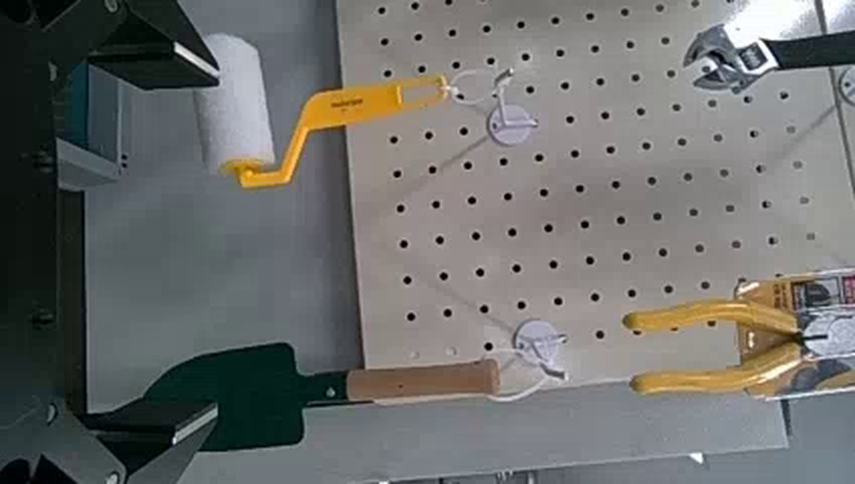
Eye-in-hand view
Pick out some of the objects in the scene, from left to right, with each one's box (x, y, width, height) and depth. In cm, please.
yellow paint roller: [194, 34, 256, 154], 26.1 cm
beige pegboard: [339, 0, 516, 385], 34.8 cm
yellow-handled pliers: [623, 300, 232, 95], 24.9 cm

